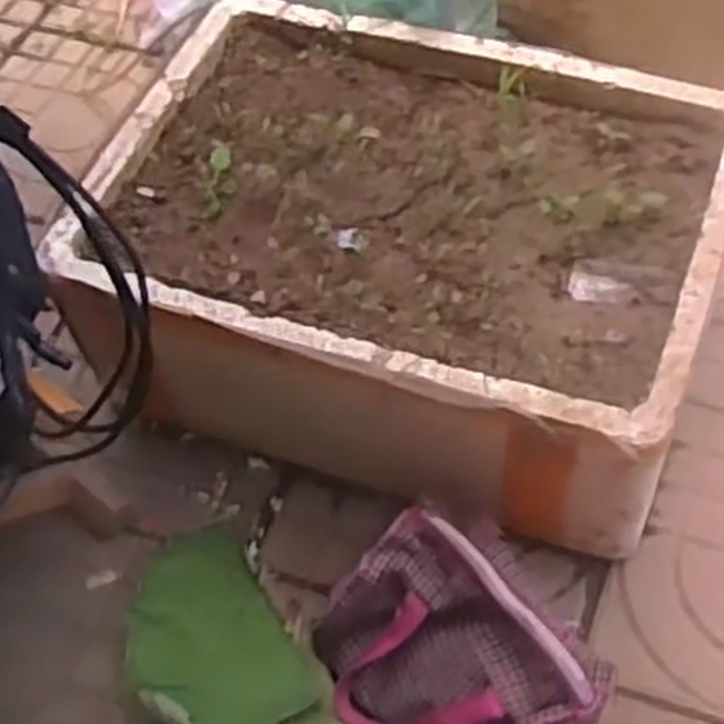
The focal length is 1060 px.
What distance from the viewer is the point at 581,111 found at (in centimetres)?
100.6

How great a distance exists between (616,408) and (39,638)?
1.752ft

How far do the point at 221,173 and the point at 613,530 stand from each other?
1.570ft

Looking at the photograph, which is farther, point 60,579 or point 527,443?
point 60,579

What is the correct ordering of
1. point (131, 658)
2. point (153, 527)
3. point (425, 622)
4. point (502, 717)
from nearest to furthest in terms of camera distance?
point (502, 717), point (425, 622), point (131, 658), point (153, 527)

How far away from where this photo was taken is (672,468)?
0.977m

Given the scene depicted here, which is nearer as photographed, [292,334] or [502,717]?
[502,717]

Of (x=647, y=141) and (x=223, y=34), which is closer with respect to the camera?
(x=647, y=141)

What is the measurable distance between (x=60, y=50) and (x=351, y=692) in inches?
39.07

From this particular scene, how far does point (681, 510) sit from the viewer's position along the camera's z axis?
0.950 meters

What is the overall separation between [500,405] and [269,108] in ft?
1.404

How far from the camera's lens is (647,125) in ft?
3.272

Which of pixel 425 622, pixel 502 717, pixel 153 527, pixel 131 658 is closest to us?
pixel 502 717

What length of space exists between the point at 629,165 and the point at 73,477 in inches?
23.38

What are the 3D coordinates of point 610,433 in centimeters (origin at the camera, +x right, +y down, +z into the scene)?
(18.3, 5.2, 76.8)

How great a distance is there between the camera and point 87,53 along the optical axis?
144.5 centimetres

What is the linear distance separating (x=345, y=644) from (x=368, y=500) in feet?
0.657

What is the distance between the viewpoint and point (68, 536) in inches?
38.38

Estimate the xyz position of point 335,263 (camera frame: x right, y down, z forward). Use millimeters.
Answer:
(-22, -85, 922)

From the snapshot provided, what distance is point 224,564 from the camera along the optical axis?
0.973 m

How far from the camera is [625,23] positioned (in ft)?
4.084

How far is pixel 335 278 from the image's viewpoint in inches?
35.92

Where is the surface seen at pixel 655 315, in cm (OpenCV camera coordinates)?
(24.7, -3.9, 87.8)
